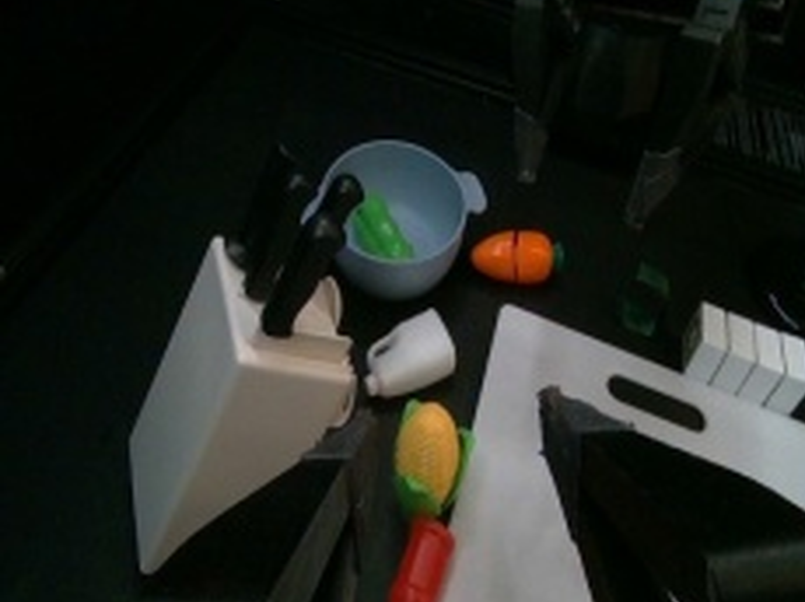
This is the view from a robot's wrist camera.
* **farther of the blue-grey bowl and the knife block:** The blue-grey bowl.
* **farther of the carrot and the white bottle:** The carrot.
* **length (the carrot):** 7.0 centimetres.
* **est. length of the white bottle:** 6.7 centimetres.
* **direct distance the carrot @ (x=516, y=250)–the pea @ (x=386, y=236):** 11.2 centimetres.
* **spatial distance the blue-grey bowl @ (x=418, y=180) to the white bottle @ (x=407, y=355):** 15.4 centimetres.
